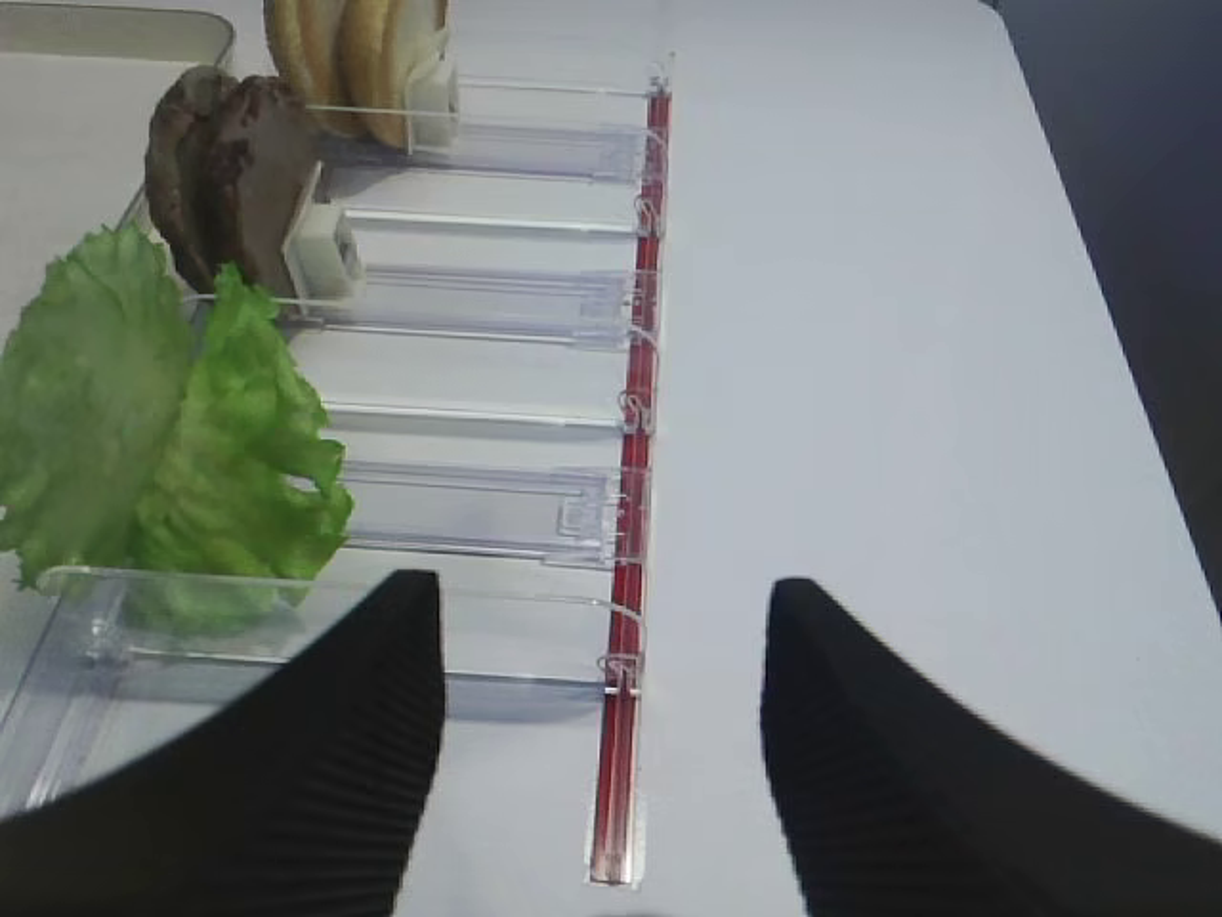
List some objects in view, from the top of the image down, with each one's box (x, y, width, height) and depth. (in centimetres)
- bread bun slice: [263, 0, 104, 138], 39.6 cm
- bread bun slice: [340, 0, 109, 149], 39.0 cm
- green lettuce leaf: [0, 227, 353, 407], 27.7 cm

